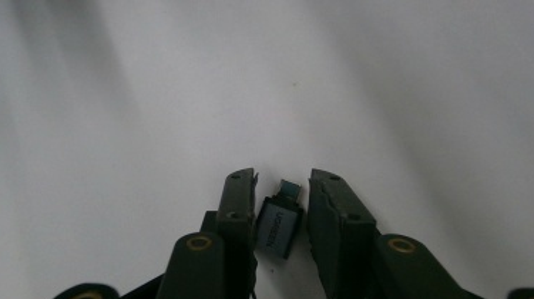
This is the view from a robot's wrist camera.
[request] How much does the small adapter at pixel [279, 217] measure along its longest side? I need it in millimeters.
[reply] 25
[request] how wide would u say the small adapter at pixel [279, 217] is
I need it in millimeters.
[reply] 14
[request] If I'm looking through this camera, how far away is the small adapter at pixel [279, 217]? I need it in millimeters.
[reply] 108
